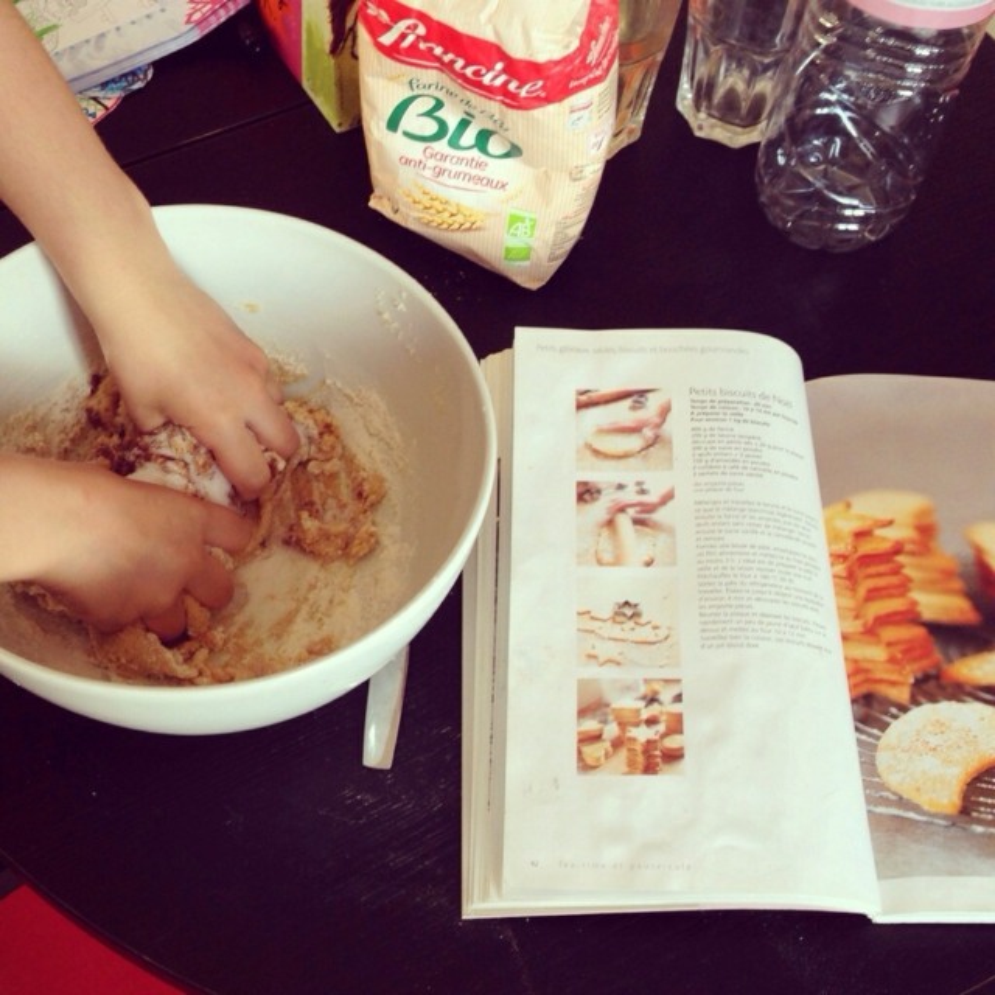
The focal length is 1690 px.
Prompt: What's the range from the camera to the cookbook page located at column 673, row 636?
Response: 684 mm.

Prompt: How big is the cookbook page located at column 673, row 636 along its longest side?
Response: 230 mm.

